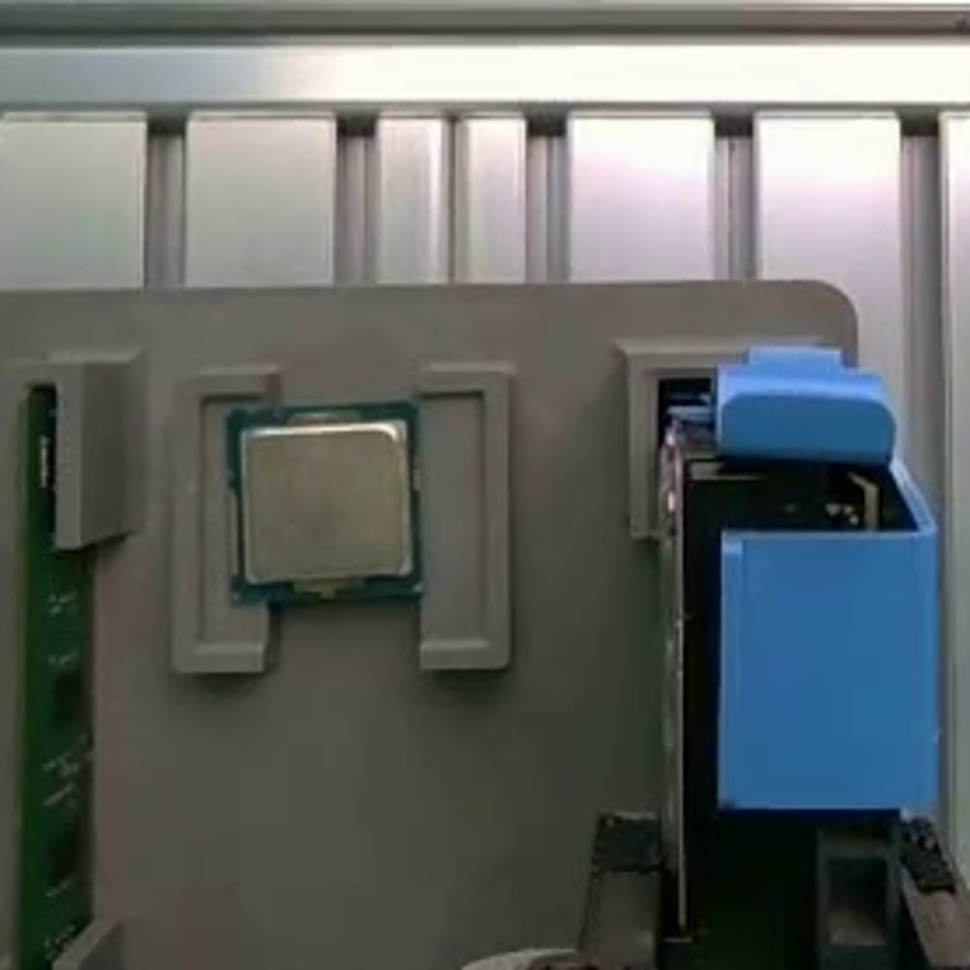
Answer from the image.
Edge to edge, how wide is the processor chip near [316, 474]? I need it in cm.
3.4 cm
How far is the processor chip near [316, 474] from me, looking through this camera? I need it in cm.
26.5 cm
